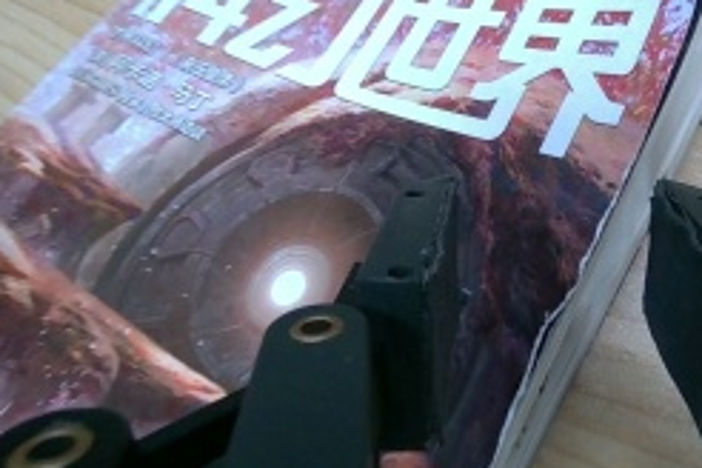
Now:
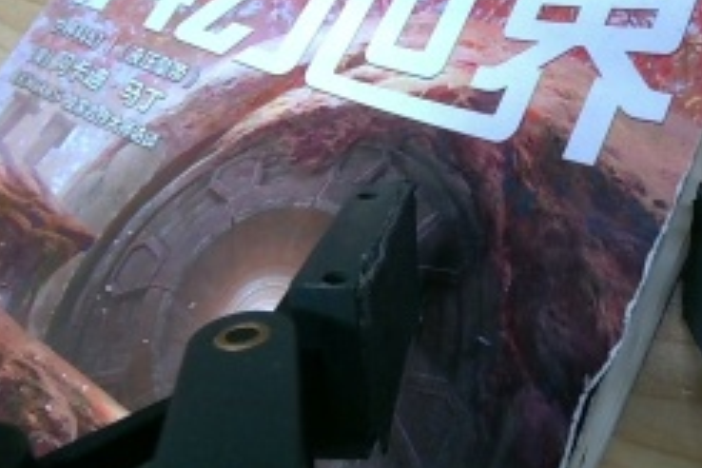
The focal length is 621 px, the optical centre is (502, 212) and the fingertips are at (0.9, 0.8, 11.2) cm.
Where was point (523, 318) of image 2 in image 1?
[500, 273]
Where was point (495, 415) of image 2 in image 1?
[472, 348]
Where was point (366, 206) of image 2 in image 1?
[415, 204]
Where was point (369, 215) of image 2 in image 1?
[420, 212]
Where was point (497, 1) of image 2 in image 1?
[495, 32]
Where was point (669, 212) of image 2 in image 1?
[617, 191]
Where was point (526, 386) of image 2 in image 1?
[499, 325]
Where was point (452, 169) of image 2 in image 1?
[450, 161]
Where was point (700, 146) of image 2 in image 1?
[644, 146]
